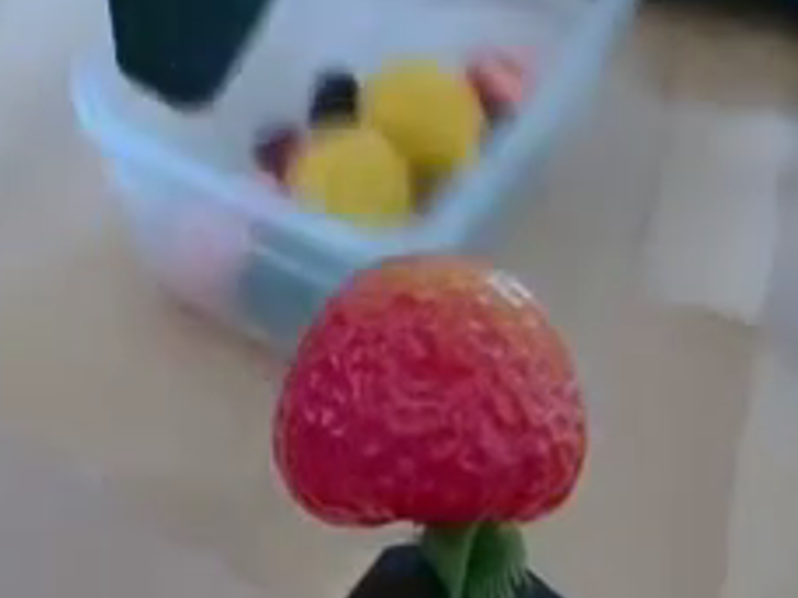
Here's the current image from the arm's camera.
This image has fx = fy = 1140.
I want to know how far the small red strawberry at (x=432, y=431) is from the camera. 9.7 centimetres.
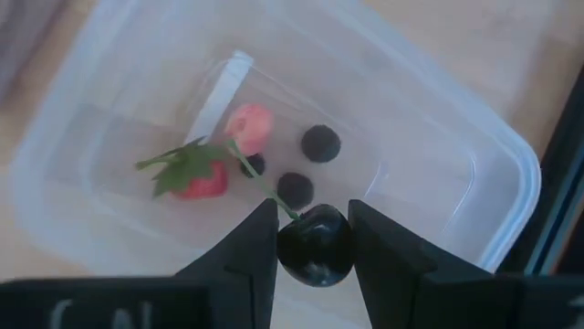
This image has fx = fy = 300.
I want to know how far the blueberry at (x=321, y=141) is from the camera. 17.3 centimetres.
